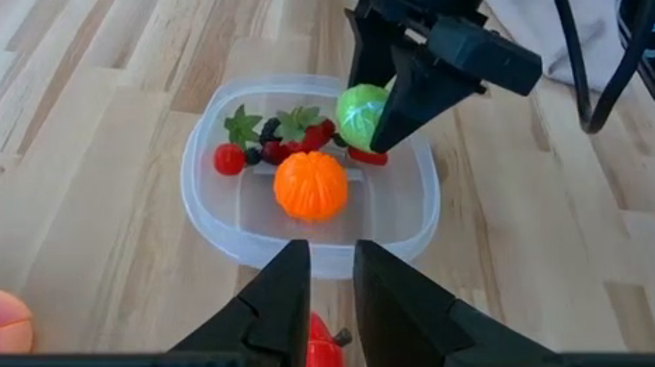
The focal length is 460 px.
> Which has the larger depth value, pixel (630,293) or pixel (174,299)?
pixel (630,293)
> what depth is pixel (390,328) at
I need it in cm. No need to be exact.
8
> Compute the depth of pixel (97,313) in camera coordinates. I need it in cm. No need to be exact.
28
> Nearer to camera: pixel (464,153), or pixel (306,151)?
pixel (306,151)
